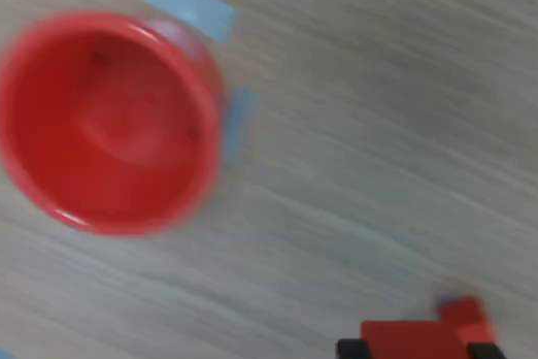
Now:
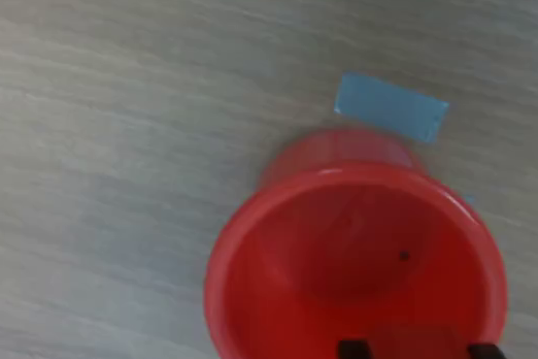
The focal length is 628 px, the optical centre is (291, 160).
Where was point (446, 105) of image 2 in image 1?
[236, 12]
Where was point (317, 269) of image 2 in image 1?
[120, 135]
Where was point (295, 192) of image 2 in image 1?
[54, 30]
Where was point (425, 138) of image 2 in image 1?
[217, 37]
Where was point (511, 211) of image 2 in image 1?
[282, 111]
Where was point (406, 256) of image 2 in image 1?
[192, 134]
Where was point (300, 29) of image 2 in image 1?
out of view
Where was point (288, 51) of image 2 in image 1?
out of view
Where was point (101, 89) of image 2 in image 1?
out of view
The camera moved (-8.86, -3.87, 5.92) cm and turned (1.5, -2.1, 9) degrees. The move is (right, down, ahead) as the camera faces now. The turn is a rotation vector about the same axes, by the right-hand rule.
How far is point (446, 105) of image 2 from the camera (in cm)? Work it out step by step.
Match in image 1: (236, 12)
Lens distortion: small
Without the rotation = (236, 12) rotated by (-1.5, 2.1, -9) degrees = (238, 38)
Shift in x = 238 - 446 = -208 px
Pixels from centre = 238 - 291 = -53 px
Depth = (focal length · move right - pixels from centre · move ahead) / shift = (628 · (-8.86) - (-53) · 5.92) / (-208) = (-5564.08 - (-313.76)) / (-208) = -5250.32 / (-208) = 25.2 cm
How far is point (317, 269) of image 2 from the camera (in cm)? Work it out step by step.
Match in image 1: (120, 135)
Lens distortion: small
Without the rotation = (120, 135) rotated by (-1.5, 2.1, -9) degrees = (144, 177)
Shift in x = 144 - 317 = -173 px
Pixels from centre = 144 - 291 = -147 px
Depth = (focal length · move right - pixels from centre · move ahead) / shift = (628 · (-8.86) - (-147) · 5.92) / (-173) = (-5564.08 - (-870.24)) / (-173) = -4693.84 / (-173) = 27.1 cm
